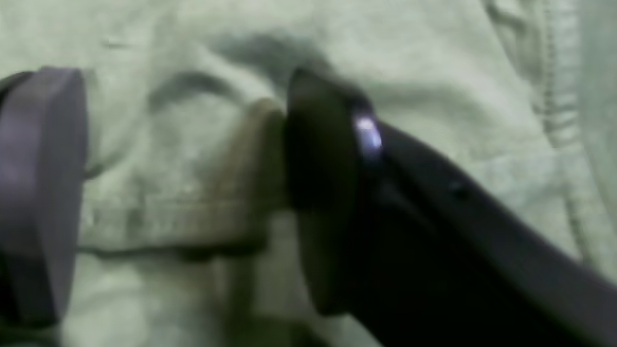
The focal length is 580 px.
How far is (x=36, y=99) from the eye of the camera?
3.07 inches

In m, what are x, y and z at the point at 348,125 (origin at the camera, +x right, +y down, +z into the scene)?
(0.005, -0.007, 0.089)

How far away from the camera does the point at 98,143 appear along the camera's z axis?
0.108 m

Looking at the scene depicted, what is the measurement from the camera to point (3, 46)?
0.105 meters

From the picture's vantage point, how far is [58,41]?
108 millimetres

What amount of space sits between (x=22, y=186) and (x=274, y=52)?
60 mm

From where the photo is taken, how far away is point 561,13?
0.138m

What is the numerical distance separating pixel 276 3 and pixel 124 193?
0.050m

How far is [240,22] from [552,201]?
7.4 centimetres

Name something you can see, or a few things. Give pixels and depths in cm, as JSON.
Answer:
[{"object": "stitched hem", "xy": [178, 216], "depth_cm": 10.8}]

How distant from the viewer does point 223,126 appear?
11.3 cm

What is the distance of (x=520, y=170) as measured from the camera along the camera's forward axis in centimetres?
13.2

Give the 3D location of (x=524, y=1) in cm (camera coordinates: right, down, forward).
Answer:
(4.6, -3.8, 13.8)

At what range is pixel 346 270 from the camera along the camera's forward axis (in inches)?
3.71
